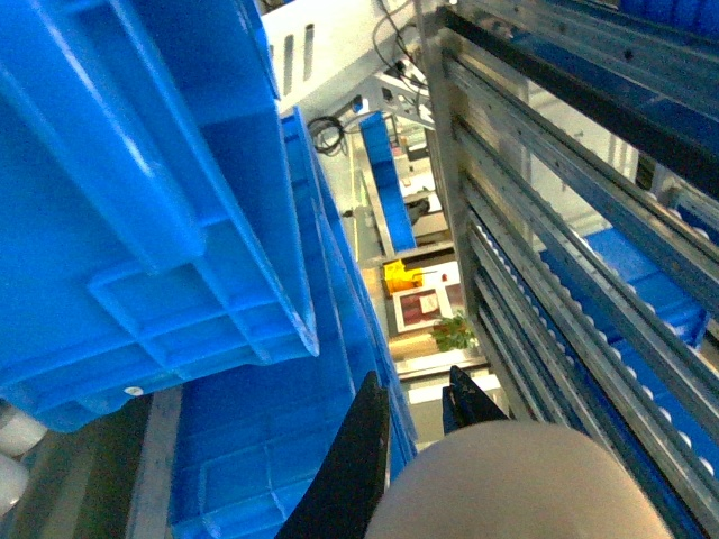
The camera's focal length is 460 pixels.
Give me the depth of pixel (561,349). Report lengths in meters.
Answer: 0.90 meters.
Tell me the distance between the camera and pixel (306,201). Report lengths in meters.
Answer: 0.71 meters.
Work out how far pixel (608,202) is from the camera's viewpoint. Report lengths in meters.
Answer: 0.55 meters.
What's the z-distance of pixel (546,377) from the camera? Report lengths in meters.
Answer: 1.01 meters.
Checking: how far is pixel (500,437) from my camera right now? Report lengths in meters.
Answer: 0.08 meters.
